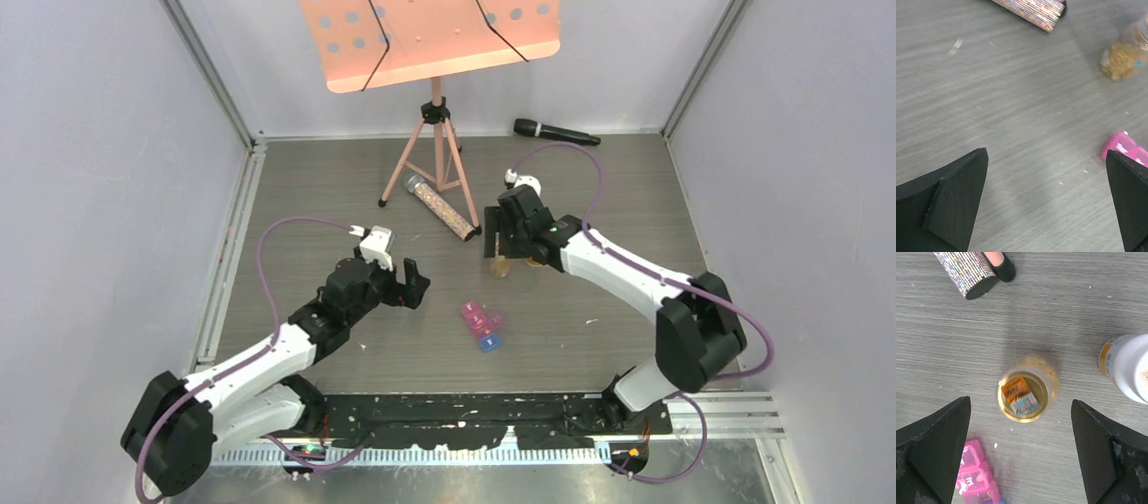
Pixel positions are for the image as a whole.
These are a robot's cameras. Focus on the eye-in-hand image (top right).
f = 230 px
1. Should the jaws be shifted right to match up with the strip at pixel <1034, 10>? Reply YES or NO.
NO
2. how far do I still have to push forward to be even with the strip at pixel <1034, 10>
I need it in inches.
8.2 inches along the approach axis.
